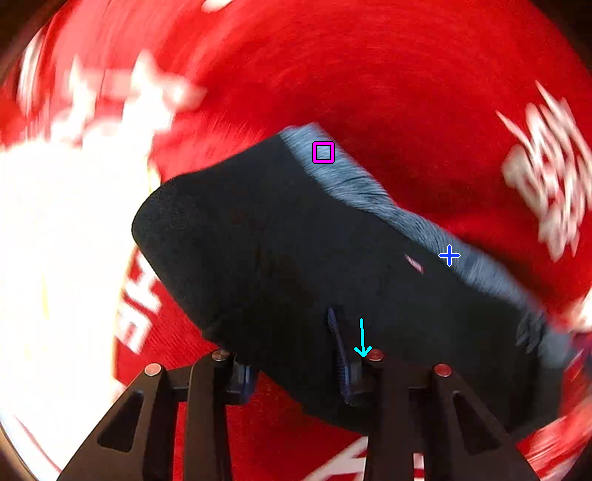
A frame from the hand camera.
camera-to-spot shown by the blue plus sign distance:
16.9 centimetres.
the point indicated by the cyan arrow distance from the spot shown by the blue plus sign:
14.8 centimetres.
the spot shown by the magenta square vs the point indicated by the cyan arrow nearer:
The point indicated by the cyan arrow.
